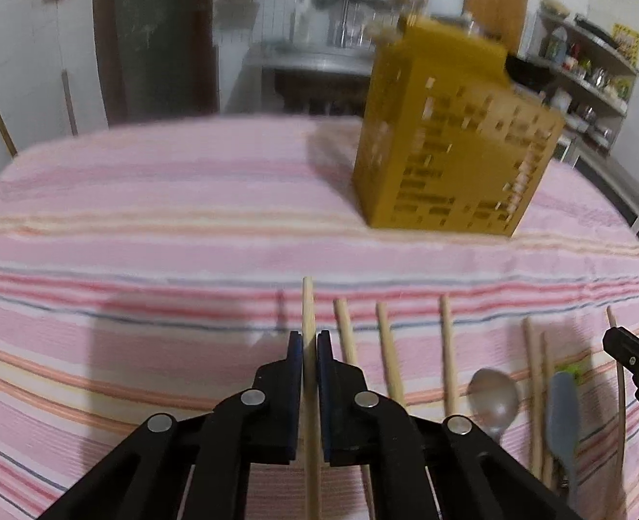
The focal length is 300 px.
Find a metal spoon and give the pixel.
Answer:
[493,397]

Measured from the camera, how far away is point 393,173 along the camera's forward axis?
0.628 ft

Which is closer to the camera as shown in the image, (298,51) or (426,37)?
(426,37)

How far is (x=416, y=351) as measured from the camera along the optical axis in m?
0.154

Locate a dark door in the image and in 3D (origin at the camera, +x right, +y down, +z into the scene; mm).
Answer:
(149,36), at (-798, -1084, 958)

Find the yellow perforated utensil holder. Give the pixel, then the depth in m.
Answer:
[450, 142], 0.176 m

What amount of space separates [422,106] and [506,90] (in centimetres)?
6.6

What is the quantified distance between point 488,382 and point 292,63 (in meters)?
0.903

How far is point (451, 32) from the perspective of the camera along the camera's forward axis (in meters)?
0.175

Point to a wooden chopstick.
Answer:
(308, 308)

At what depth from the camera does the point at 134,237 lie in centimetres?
18.5

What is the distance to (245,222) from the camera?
20.8 cm

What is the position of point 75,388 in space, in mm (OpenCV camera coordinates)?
(-129, 67, 108)

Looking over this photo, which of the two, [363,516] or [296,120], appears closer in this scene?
[363,516]

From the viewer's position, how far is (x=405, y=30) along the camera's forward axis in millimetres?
177

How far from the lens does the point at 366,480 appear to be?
0.347 ft

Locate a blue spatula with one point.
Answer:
[562, 412]

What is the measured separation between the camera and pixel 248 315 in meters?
0.159

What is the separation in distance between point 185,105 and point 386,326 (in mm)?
1566

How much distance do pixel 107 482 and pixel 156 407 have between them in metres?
0.088

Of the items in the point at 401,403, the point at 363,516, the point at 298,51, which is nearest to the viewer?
the point at 363,516

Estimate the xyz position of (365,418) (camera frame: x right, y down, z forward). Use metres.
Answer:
(0.012, 0.041, 0.070)
